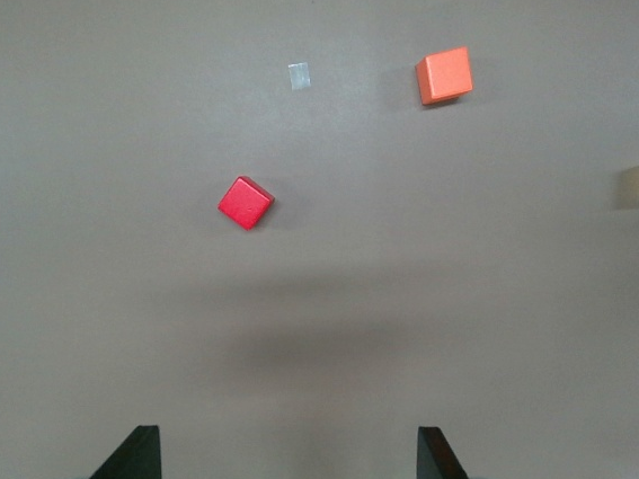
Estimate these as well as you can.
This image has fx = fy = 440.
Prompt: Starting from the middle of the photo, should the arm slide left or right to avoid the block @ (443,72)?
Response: Left.

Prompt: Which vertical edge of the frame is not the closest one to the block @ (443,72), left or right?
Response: Left.

